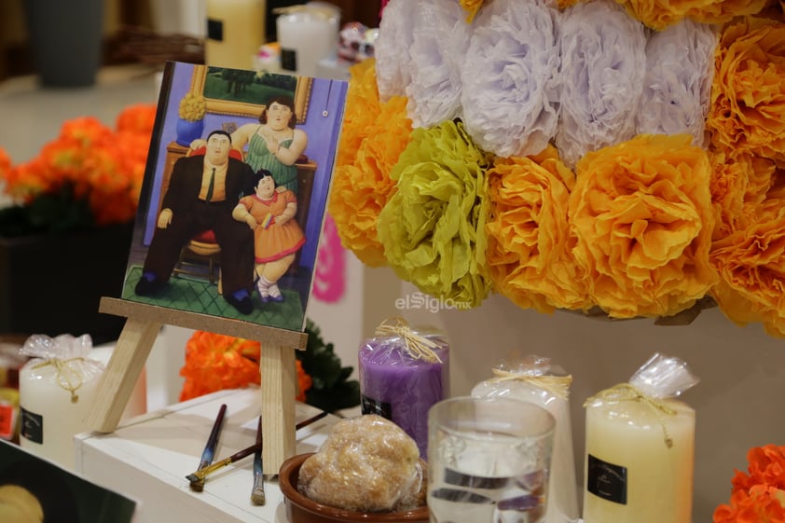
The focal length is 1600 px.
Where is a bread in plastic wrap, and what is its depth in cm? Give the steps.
Pixel: (365, 468)
Endpoints: (300, 467), (426, 469)
Apparent span = √((426 − 300)² + (469 − 467)²) = 126 px
Real span ≈ 8.9 cm
Distance from the camera = focal length × real span / apparent span = 1600 × 8.9 / 126 = 113.0 cm
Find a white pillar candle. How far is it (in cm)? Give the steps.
Pixel: (56, 396)
Endpoints: (48, 459), (63, 336)
Apparent span = √((63 − 48)² + (459 − 336)²) = 124 px
Real span ≈ 10.7 cm
Distance from the camera = focal length × real span / apparent span = 1600 × 10.7 / 124 = 138.1 cm
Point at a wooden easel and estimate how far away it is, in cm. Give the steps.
Pixel: (144, 343)
Endpoints: (116, 349), (295, 392)
Apparent span = √((295 − 116)² + (392 − 349)²) = 184 px
Real span ≈ 14.5 cm
Distance from the camera = focal length × real span / apparent span = 1600 × 14.5 / 184 = 126.1 cm
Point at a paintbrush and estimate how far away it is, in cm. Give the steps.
Pixel: (245, 453)
Endpoints: (187, 479), (325, 412)
Apparent span = √((325 − 187)² + (479 − 412)²) = 153 px
Real span ≈ 12.0 cm
Distance from the camera = focal length × real span / apparent span = 1600 × 12.0 / 153 = 125.5 cm
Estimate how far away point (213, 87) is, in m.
1.285
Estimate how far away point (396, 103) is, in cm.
126.9
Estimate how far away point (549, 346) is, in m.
1.335
